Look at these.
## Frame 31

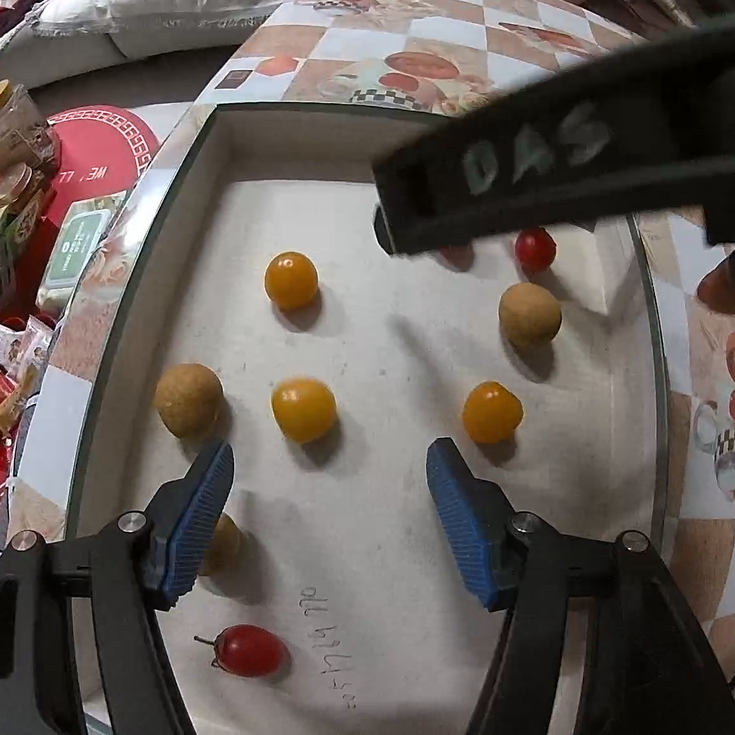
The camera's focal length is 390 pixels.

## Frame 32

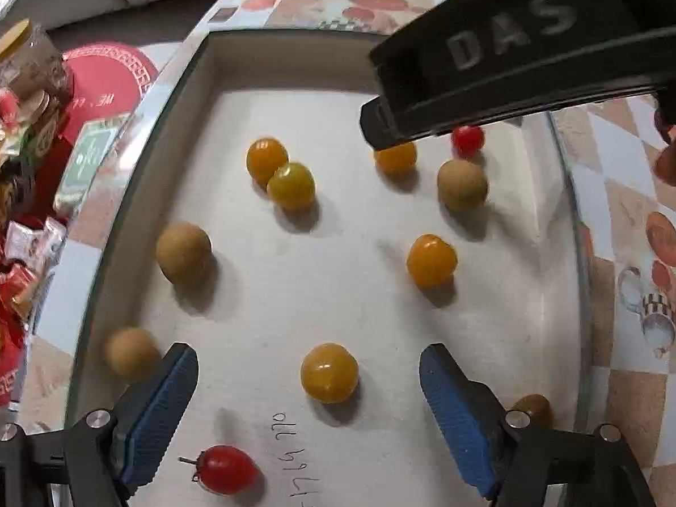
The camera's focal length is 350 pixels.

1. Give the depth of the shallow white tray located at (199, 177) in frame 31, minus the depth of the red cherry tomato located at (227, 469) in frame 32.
2.2 inches.
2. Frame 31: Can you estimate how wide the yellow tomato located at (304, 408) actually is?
0.9 inches.
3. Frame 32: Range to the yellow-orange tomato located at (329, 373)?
4.9 inches.
